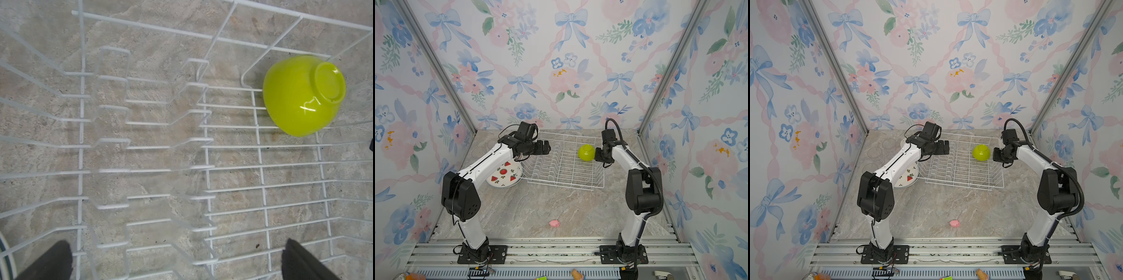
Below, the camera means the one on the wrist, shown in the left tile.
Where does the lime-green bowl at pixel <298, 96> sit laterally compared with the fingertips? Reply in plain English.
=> 153 mm right to line up with the lime-green bowl at pixel <298, 96>.
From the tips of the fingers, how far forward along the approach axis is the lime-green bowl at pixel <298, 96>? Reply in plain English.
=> 191 mm from the fingertips.
